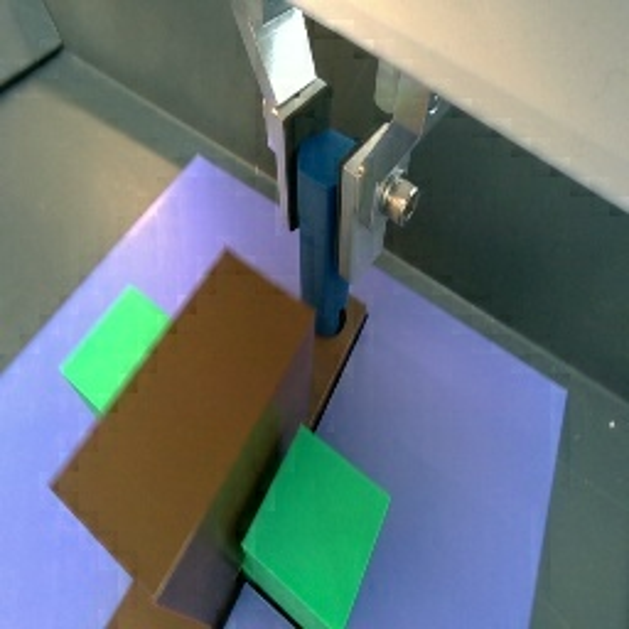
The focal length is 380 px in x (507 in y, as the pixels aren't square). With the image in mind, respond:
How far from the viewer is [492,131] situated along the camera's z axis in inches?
8.73

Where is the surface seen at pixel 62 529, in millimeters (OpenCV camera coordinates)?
(-95, 63, 147)

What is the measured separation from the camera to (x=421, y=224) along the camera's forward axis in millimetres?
266

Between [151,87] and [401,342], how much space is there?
28.3 centimetres

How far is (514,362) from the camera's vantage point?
0.626 feet

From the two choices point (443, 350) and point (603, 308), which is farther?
point (603, 308)

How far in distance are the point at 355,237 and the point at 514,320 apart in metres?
0.186

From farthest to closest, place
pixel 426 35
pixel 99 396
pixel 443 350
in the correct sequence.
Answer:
pixel 443 350, pixel 99 396, pixel 426 35

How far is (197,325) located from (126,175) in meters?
0.252

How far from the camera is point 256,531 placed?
100mm

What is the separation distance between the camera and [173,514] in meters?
0.077

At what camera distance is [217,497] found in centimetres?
8.0

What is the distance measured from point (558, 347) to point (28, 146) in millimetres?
418

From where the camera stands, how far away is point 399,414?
0.176m

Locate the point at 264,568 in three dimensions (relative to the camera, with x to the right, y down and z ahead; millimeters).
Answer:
(-11, 49, 98)

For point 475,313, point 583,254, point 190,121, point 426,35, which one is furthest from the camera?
point 190,121

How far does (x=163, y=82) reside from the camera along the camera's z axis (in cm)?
32.4

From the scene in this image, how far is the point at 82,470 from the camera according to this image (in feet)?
0.258

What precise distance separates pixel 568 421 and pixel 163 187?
12.23 inches

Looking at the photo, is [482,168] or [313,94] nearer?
[313,94]

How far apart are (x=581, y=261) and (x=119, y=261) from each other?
264 millimetres

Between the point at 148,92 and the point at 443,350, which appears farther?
the point at 148,92

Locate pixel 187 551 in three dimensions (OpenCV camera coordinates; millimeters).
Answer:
(-24, 36, 76)
